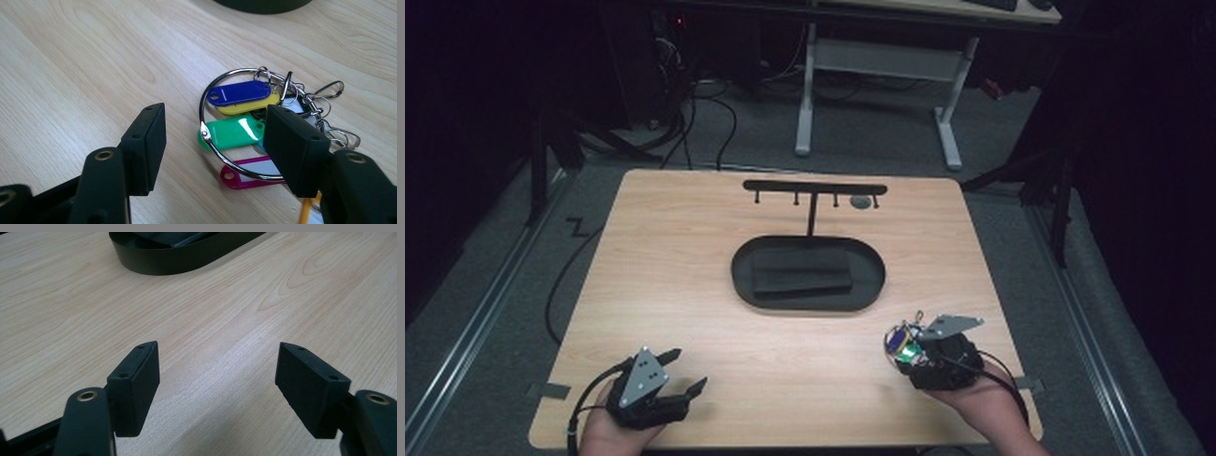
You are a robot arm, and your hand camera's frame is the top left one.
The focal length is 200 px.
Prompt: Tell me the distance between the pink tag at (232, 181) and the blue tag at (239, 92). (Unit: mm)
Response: Approximately 63 millimeters

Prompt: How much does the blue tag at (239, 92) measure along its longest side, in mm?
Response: Approximately 47 millimeters

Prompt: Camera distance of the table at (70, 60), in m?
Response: Approximately 0.163 meters

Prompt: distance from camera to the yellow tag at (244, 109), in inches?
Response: Approximately 5.6 inches

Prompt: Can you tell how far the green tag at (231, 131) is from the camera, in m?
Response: Approximately 0.142 meters

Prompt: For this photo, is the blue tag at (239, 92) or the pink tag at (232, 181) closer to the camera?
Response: The pink tag

